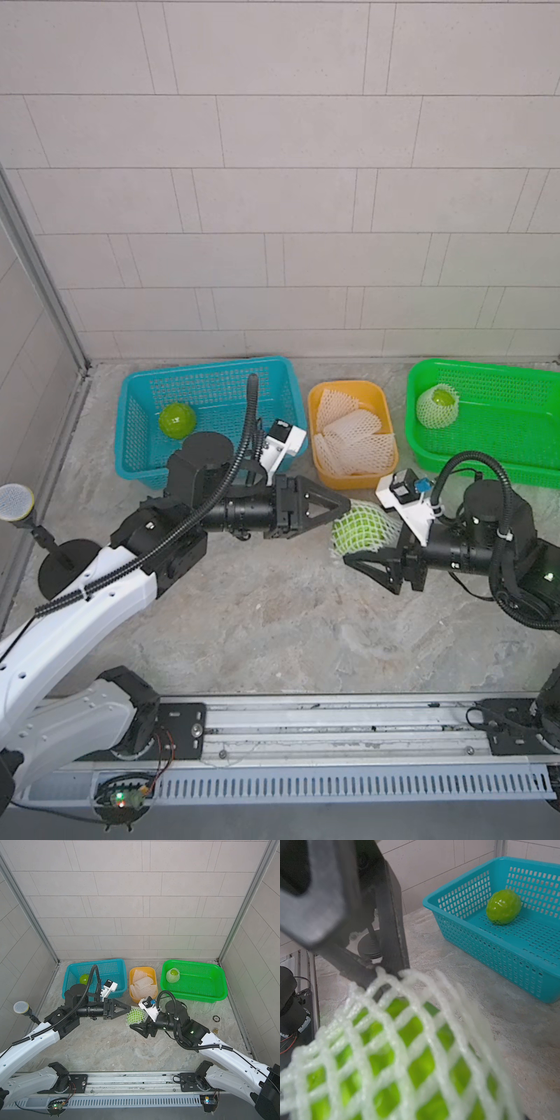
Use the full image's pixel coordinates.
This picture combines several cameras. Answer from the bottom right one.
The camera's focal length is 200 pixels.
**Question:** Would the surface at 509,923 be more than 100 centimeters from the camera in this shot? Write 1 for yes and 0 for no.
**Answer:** 0

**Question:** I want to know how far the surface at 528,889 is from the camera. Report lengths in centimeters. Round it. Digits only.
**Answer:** 51

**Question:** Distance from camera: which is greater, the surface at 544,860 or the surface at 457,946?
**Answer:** surface at 544,860

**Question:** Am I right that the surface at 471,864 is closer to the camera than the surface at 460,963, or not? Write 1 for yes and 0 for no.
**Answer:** 0

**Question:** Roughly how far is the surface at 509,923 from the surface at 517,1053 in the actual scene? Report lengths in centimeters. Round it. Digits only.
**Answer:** 32

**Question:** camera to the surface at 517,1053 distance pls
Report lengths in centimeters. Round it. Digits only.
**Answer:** 33

